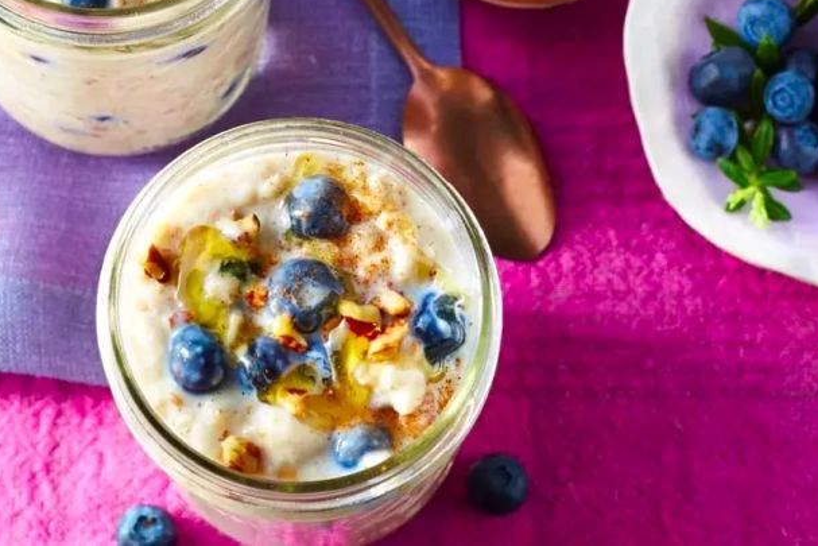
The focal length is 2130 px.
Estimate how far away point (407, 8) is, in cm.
53.1
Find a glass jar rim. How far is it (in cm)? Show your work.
Pixel: (318, 487)
Edges: (132, 204), (460, 442)
Span in the image = √((460 − 132)² + (442 − 204)²) = 405 px
Physical span ≈ 8.2 cm
Distance from the camera = focal length × physical span / span in the image = 2130 × 8.2 / 405 = 43.1 cm
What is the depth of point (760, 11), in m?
0.52
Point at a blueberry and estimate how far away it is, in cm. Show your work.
Pixel: (305, 293)
Edges: (272, 274), (336, 312)
Span in the image = √((336 − 272)² + (312 − 274)²) = 74 px
Physical span ≈ 1.5 cm
Distance from the camera = focal length × physical span / span in the image = 2130 × 1.5 / 74 = 43.2 cm
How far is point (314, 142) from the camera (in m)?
0.45
